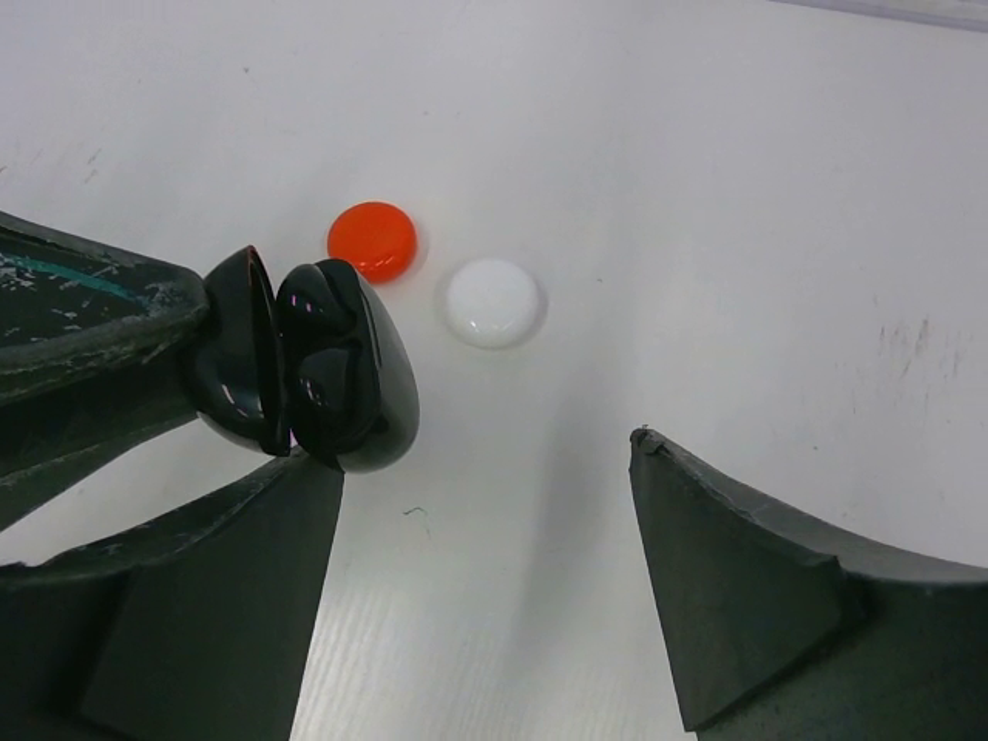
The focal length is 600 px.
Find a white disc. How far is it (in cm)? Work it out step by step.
Location: (491, 297)
Edge pixels: (445, 303), (539, 303)
Apparent size = 539 - 445 = 94 px
True size ~ 4.8 cm
Depth = focal length * true size / apparent size = 600 * 4.8 / 94 = 30.6 cm
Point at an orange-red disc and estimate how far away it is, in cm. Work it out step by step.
Location: (372, 235)
Edge pixels: (339, 216), (411, 262)
Apparent size = sqrt((411 - 339)**2 + (262 - 216)**2) = 85 px
True size ~ 4.8 cm
Depth = focal length * true size / apparent size = 600 * 4.8 / 85 = 33.9 cm
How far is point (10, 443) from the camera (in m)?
0.117
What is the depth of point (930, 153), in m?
0.351
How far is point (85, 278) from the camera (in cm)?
10.8
